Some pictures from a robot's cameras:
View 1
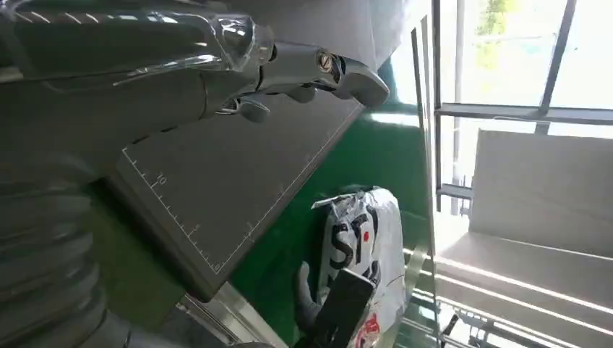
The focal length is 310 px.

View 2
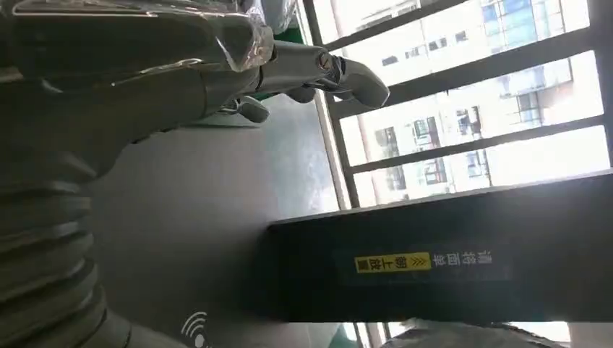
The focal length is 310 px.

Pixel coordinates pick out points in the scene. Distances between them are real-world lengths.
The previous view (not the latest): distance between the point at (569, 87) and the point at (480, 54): 0.69 meters.
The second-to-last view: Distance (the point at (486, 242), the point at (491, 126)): 1.48 meters.
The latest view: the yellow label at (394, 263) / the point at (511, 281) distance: 0.12 meters.
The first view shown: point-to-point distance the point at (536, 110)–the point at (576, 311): 2.11 meters.
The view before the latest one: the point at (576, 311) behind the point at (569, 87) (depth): 0.76 meters.
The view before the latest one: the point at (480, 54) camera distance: 2.62 meters.
